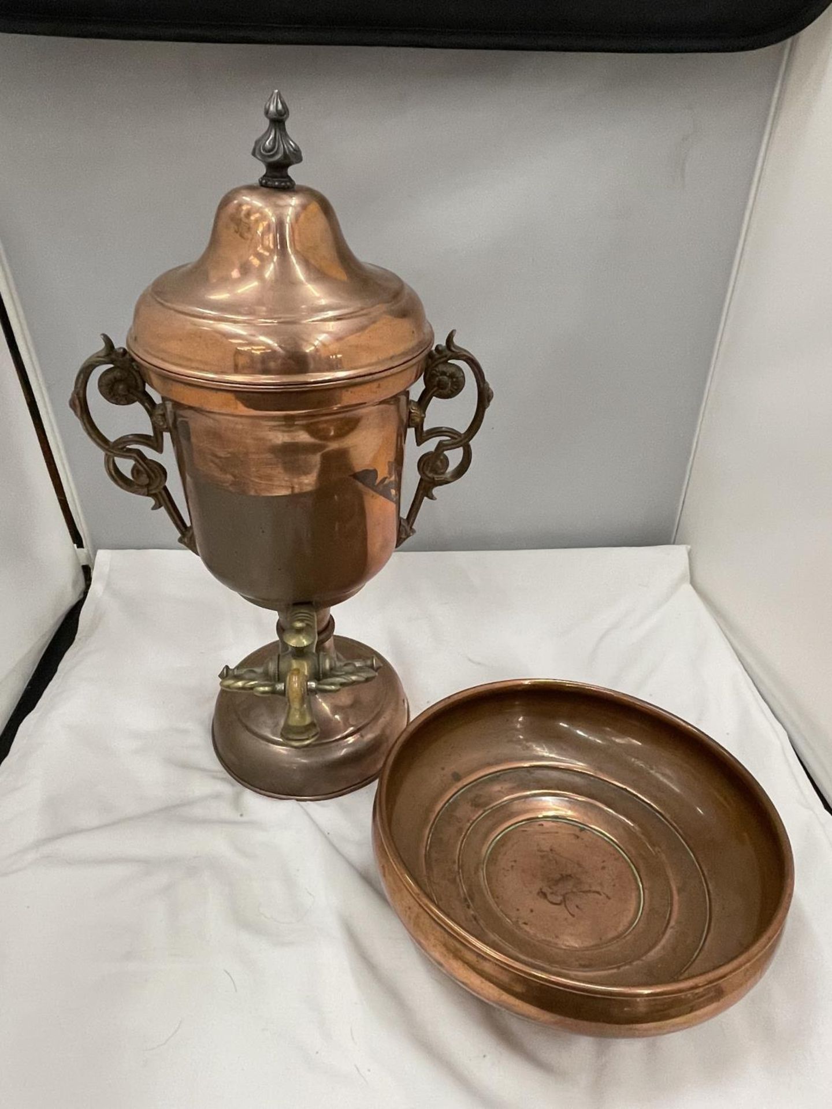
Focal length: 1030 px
Width across the ornate brass handle at (449, 438), please. (Unit: centimetres) A rough figure will do. Digits only. -> 5
how far is it the copper urn at (288, 458) to the domed lid at (277, 291)
(Unit: centimetres) A rough figure will do. Digits only. -> 9
which is larger the copper urn at (288, 458) or the ornate brass handle at (449, 438) -> copper urn
